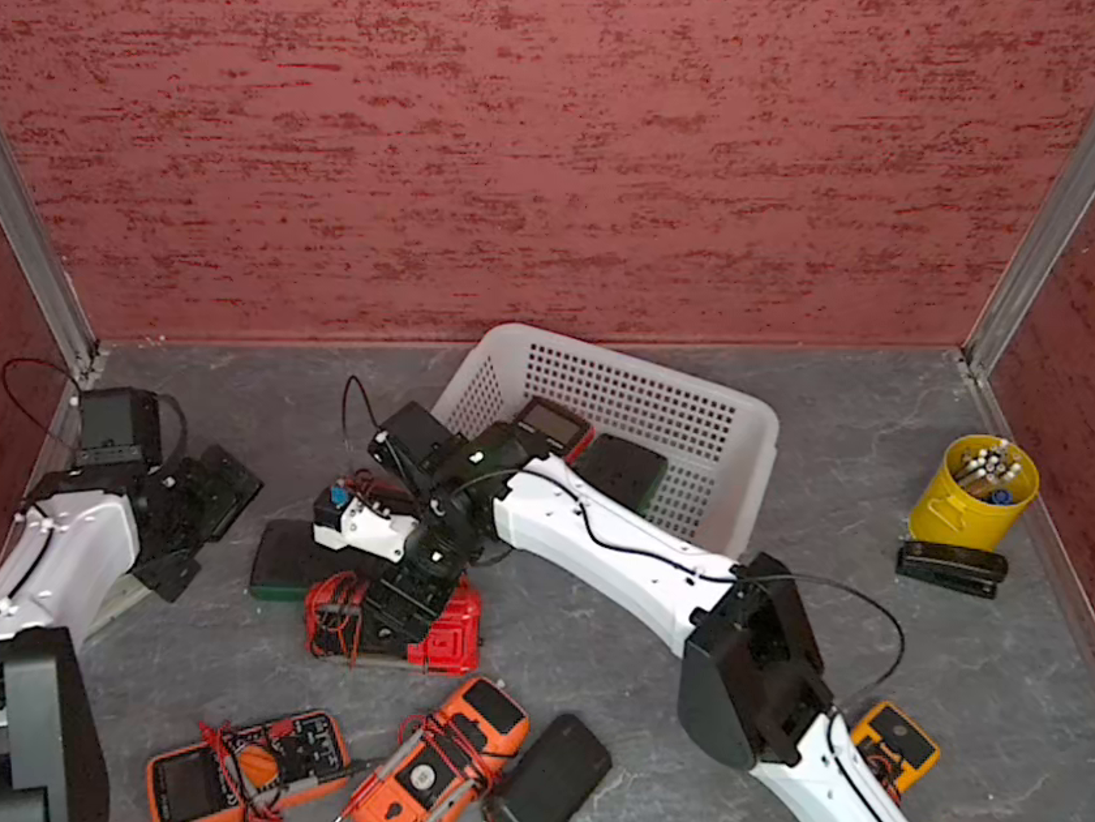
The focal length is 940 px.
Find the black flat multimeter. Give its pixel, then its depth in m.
(555, 774), 0.856 m
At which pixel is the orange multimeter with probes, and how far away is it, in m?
(438, 763), 0.846 m
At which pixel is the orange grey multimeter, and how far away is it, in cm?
(217, 786), 82.9 cm
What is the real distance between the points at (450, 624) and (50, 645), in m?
0.470
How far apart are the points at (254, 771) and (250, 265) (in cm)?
61.9
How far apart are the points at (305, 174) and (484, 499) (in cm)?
54.3
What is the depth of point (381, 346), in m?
1.253
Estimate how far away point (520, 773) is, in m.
0.848
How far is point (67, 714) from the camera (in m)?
0.475
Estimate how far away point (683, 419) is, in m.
1.086
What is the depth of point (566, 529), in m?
0.675
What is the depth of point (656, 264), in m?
1.168
